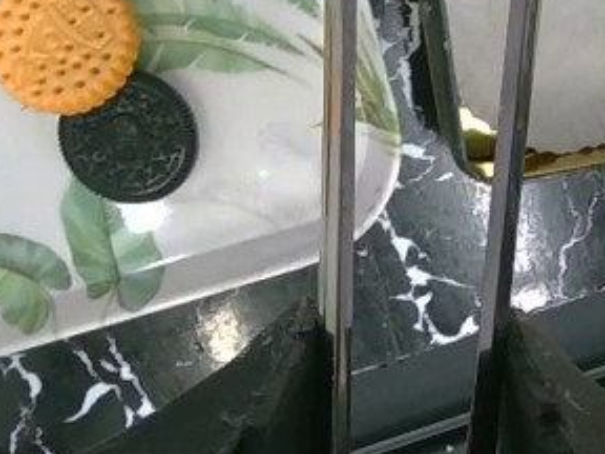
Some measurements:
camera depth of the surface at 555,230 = 305 mm
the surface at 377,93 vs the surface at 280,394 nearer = the surface at 280,394
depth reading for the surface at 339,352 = 117 mm
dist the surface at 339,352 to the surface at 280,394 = 20 mm
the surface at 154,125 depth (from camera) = 283 mm
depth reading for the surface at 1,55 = 273 mm
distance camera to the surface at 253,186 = 301 mm
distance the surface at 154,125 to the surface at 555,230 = 151 mm
